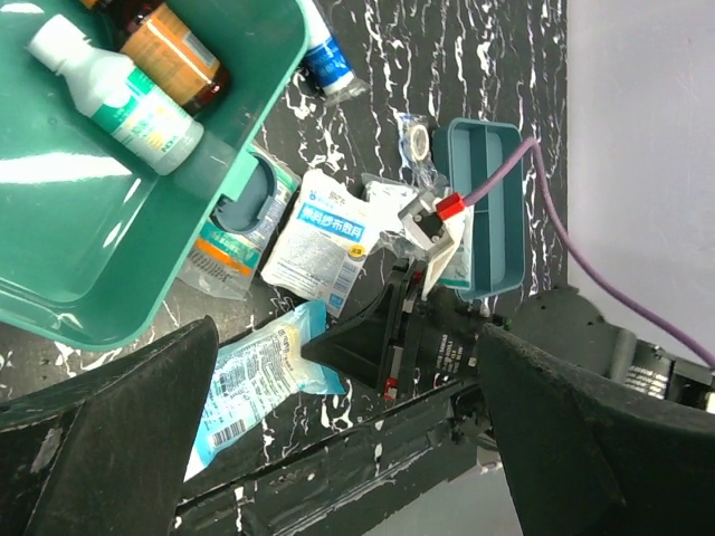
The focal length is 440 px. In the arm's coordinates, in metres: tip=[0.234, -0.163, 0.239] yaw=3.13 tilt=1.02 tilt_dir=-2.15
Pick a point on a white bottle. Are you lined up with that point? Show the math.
White bottle: pixel (113, 92)
Where the gripper would land if it went straight down: (145, 281)
Gap right in the image: about -0.028 m
Gap up in the image: about 0.117 m
Image right, in the arm's axes = (cos(yaw), sin(yaw)) = (cos(3.13), sin(3.13)) = (-1.000, 0.012)
Image up, in the arm's axes = (-sin(yaw), cos(yaw)) = (-0.012, -1.000)
Move = gap right * image right + gap up * image up = -0.028 * (-1.000, 0.012) + 0.117 * (-0.012, -1.000) = (0.027, -0.117) m
Goal = tip + move = (0.234, -0.163) + (0.027, -0.117) = (0.261, -0.280) m
Length of the move = sqrt(0.027^2 + (-0.117)^2) = 0.120 m
Lined up (within 0.02 m)? 0.120 >= 0.02, so no
